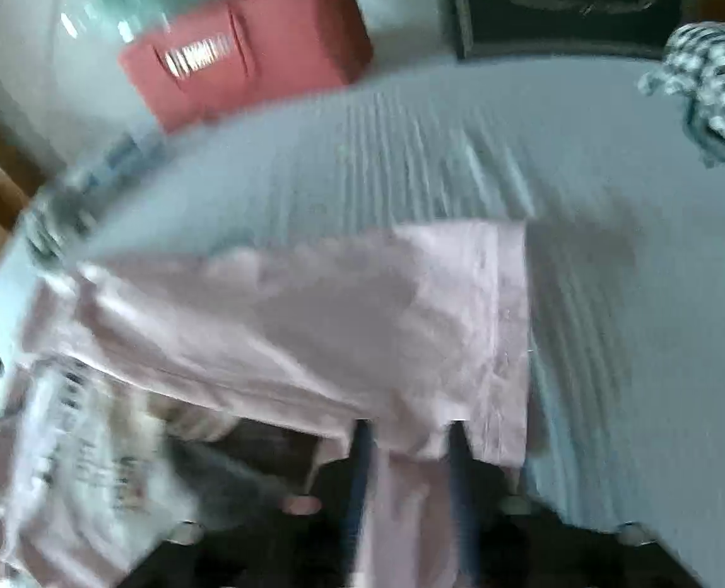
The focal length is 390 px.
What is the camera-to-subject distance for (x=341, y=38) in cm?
32.6

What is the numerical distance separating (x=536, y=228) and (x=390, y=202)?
94mm

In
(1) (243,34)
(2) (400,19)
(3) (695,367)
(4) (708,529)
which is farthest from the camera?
(2) (400,19)

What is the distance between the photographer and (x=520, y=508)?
0.07m

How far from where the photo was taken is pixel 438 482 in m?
0.15

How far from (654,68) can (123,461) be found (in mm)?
583

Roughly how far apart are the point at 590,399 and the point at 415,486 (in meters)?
0.09

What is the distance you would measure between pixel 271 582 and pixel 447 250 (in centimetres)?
16.4

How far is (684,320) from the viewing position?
151 mm

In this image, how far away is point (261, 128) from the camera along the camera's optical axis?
0.36 meters

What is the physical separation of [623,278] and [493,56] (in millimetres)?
276

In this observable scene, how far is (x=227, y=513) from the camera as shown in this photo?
0.559 feet

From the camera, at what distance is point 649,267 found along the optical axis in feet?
0.57

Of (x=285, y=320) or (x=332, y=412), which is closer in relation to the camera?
(x=332, y=412)

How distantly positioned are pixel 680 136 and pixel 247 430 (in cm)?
37.4

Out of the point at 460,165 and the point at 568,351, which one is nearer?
the point at 568,351

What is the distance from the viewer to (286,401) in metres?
0.18

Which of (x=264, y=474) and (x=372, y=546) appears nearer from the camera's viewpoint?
(x=372, y=546)

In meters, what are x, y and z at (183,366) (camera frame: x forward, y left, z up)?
(0.212, 0.108, -0.041)

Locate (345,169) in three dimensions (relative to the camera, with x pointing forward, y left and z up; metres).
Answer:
(0.281, 0.014, 0.094)

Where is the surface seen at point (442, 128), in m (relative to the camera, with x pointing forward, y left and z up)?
(0.277, -0.058, 0.129)

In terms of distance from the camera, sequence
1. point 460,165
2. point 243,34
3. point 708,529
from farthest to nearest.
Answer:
1. point 243,34
2. point 460,165
3. point 708,529

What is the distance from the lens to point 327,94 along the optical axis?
1.176 ft
